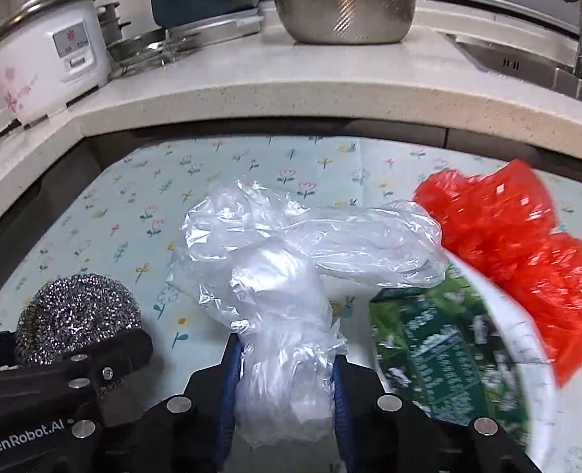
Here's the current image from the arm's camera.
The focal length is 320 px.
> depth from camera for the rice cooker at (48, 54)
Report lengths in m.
As far as I can tell, the rice cooker at (48, 54) is 0.36 m from the camera.
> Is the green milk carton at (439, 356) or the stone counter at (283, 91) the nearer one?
In this photo, of the green milk carton at (439, 356) and the stone counter at (283, 91), the one closer to the camera is the green milk carton.
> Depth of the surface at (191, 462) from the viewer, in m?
As far as I can tell, the surface at (191, 462) is 0.06 m from the camera.
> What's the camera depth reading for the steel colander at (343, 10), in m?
Relative to the camera, the steel colander at (343, 10) sits at a depth of 0.39 m.
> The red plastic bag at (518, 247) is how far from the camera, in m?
The red plastic bag at (518, 247) sits 0.13 m from the camera.
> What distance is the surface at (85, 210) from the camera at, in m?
From the viewpoint of this photo, the surface at (85, 210) is 0.32 m away.
